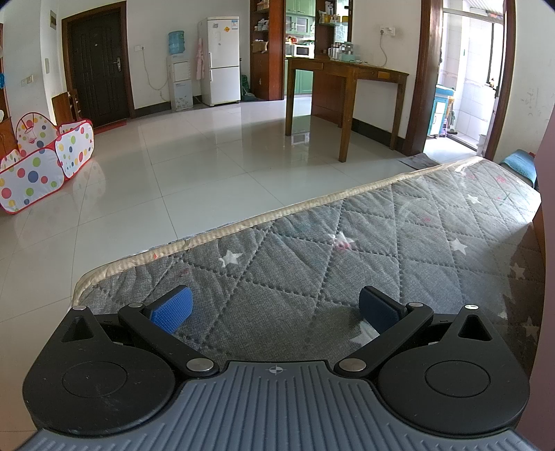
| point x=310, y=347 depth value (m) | 0.13 |
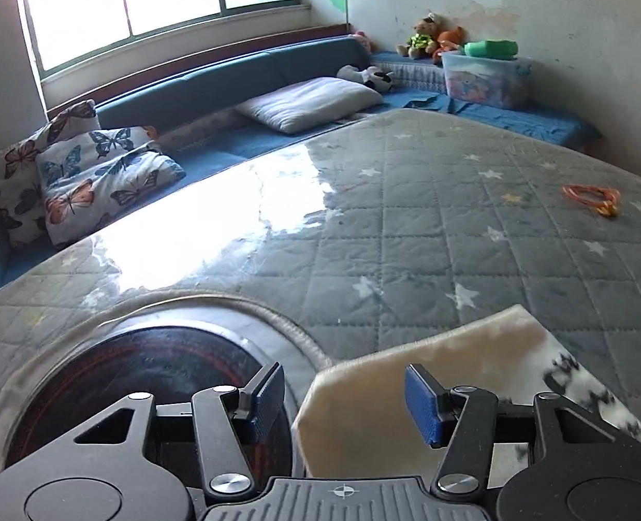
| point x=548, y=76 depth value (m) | 1.51 |
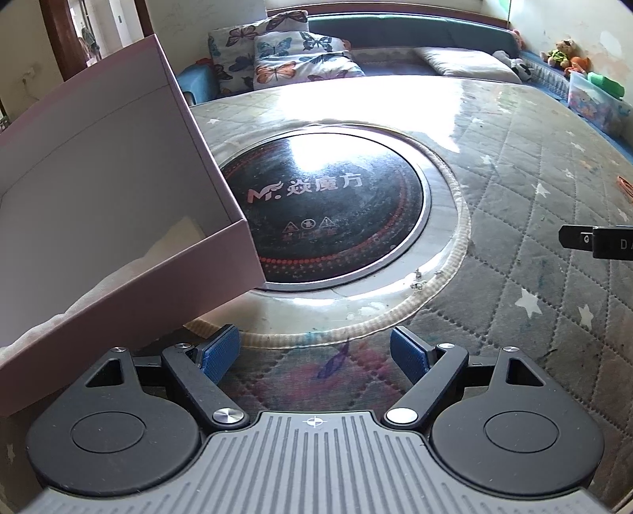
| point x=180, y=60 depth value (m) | 1.53 |
